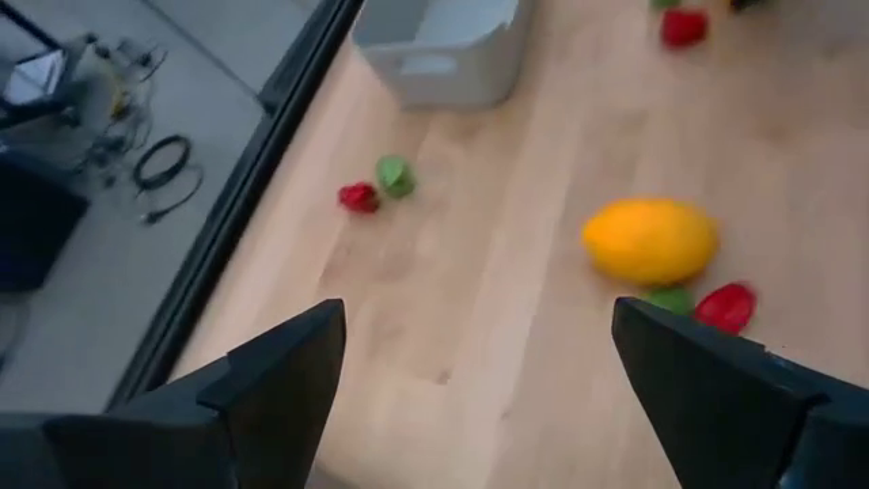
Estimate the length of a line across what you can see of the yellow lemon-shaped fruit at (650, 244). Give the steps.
True size ≈ 5.3 cm
Endpoints: (650, 198), (650, 284)
Apparent size = 284 − 198 = 86 px
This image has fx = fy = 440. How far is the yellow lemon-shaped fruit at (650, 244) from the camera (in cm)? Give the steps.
Distance = focal length × true size ÷ apparent size = 440 × 5.3 ÷ 86 = 27.1 cm
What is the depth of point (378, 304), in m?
0.357
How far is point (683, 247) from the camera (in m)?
0.254
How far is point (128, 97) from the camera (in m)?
2.512
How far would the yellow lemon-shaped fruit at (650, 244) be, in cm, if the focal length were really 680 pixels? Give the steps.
Distance = focal length × true size ÷ apparent size = 680 × 5.3 ÷ 86 = 41.9 cm
